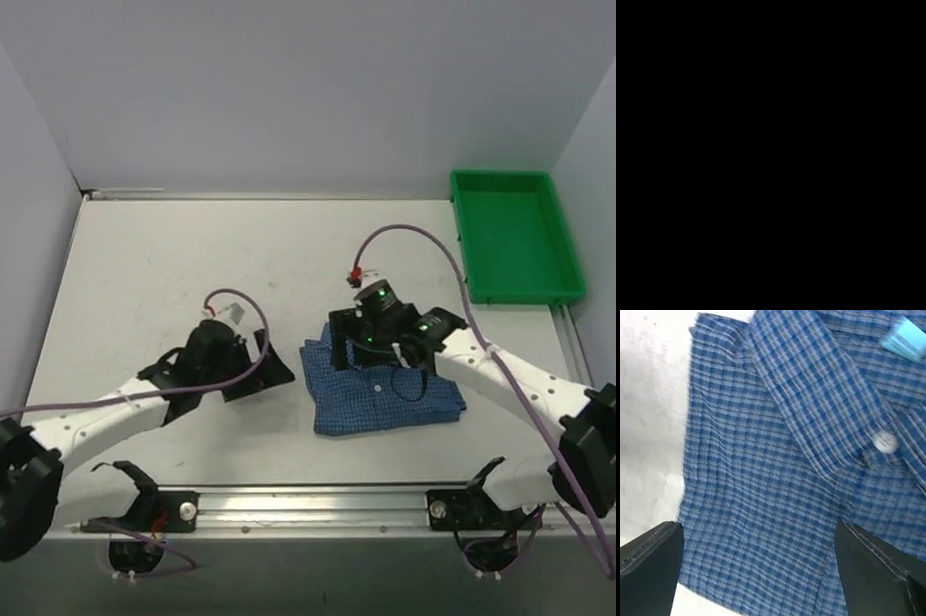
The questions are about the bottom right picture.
Input: How long is the light blue neck label seen at [907, 339] (inches)?
Output: I'd guess 0.9 in.
Input: From the camera, how far is the light blue neck label seen at [907, 339] (inches)?
Output: Roughly 7.0 in.
